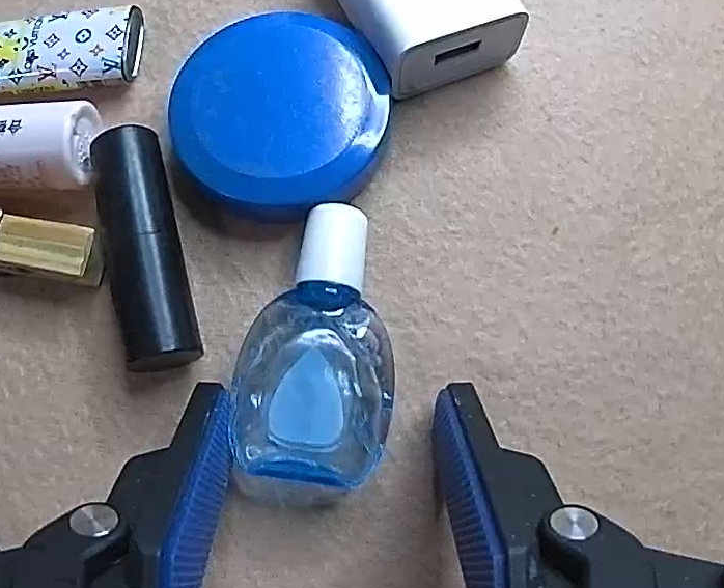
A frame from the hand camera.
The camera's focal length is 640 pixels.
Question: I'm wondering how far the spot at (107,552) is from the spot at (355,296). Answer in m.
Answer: The spot at (107,552) lies at a distance from the spot at (355,296) of about 0.068 m.

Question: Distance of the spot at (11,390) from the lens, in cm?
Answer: In this image, the depth of the spot at (11,390) is roughly 12.8 cm.

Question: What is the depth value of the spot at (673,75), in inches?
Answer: In camera coordinates, the spot at (673,75) has a depth of 5.9 in.

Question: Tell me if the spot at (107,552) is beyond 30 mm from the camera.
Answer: yep

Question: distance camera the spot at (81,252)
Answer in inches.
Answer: The spot at (81,252) has a depth from the camera of 4.9 in.

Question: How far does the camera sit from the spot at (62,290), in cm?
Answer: The range from the camera to the spot at (62,290) is 13.3 cm.

